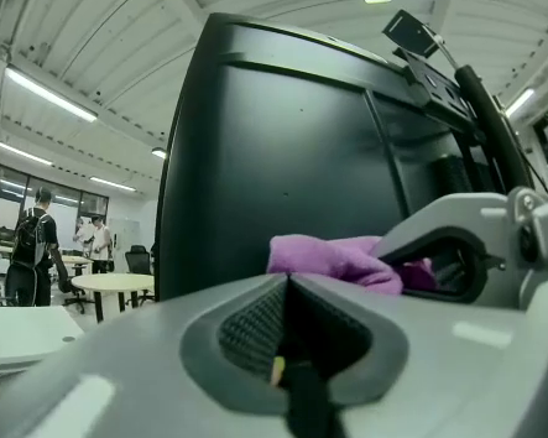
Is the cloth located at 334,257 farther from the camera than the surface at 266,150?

no

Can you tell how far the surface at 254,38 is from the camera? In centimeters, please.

21.6 centimeters

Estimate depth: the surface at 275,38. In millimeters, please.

227 millimeters

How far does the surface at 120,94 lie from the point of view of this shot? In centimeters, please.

157.9 centimeters

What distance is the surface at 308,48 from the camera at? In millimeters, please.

242 millimeters

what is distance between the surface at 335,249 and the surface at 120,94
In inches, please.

111.0 inches

